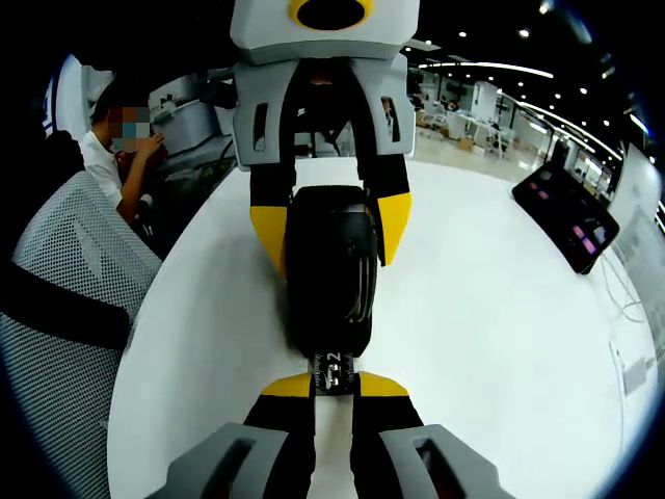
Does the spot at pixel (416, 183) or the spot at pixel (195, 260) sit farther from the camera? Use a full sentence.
Of the pair the spot at pixel (416, 183) and the spot at pixel (195, 260), the one farther out is the spot at pixel (416, 183).
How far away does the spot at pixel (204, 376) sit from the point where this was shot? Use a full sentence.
The spot at pixel (204, 376) has a depth from the camera of 0.122 m.
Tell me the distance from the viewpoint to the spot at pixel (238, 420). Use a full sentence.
Along the camera's viewing axis, the spot at pixel (238, 420) is 0.103 m out.
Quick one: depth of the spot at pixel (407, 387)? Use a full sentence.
The image puts the spot at pixel (407, 387) at a depth of 0.119 m.
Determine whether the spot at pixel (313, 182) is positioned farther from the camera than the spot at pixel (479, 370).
Yes
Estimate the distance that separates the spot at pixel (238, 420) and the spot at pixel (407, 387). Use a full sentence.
From the spot at pixel (238, 420) to the spot at pixel (407, 387) it is 0.110 m.
